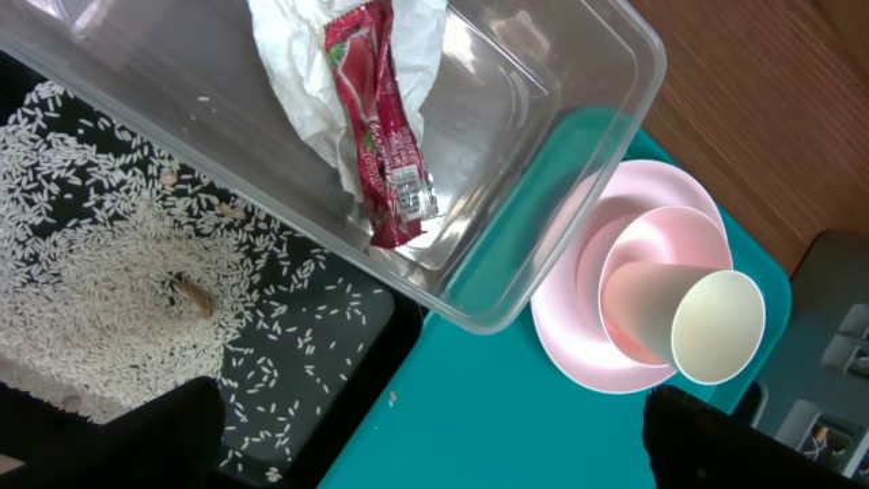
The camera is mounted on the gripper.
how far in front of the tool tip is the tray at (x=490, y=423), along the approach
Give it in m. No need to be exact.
0.18 metres
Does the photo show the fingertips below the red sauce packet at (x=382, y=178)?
yep
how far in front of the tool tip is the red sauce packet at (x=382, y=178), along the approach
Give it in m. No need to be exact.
0.17 metres
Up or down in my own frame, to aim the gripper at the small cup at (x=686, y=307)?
down
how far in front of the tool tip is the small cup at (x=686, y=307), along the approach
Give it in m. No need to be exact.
0.17 metres
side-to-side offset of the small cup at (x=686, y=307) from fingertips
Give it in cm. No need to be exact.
16 centimetres right
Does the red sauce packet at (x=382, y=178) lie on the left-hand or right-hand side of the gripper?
left
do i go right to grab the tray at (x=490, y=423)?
yep
